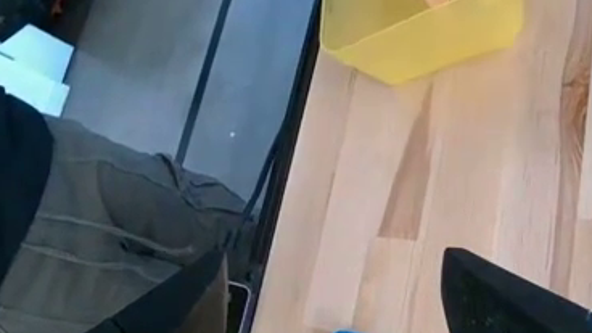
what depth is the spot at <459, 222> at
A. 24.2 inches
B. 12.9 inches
B
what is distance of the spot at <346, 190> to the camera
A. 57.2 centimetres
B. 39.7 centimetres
B
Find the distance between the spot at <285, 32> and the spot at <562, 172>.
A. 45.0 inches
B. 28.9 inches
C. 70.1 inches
C
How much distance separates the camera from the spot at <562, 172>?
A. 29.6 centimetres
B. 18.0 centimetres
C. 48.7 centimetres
A
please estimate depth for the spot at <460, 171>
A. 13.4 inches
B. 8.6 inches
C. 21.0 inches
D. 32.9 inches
A
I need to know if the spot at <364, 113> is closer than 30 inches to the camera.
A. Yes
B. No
A
